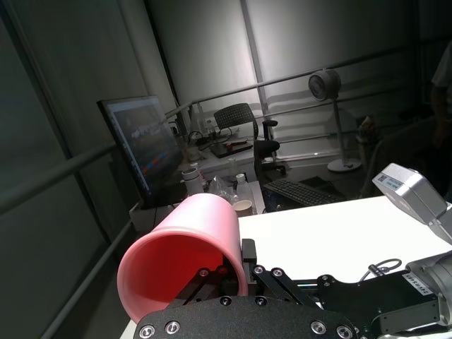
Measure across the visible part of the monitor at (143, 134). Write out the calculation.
True size ≈ 35.7 cm
Edge pixels: (125, 98), (166, 181)
Size in the image = √((166 - 125)² + (181 - 98)²) = 93 px
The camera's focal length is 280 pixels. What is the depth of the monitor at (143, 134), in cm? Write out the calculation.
Depth = focal length · true size / size in the image = 280 · 35.7 / 93 = 107.5 cm
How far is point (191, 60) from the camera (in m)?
3.103
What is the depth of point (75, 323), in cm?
105.1
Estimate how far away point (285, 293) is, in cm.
13.2
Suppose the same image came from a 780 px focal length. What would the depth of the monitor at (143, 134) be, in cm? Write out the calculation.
Depth = focal length · true size / size in the image = 780 · 35.7 / 93 = 299.4 cm
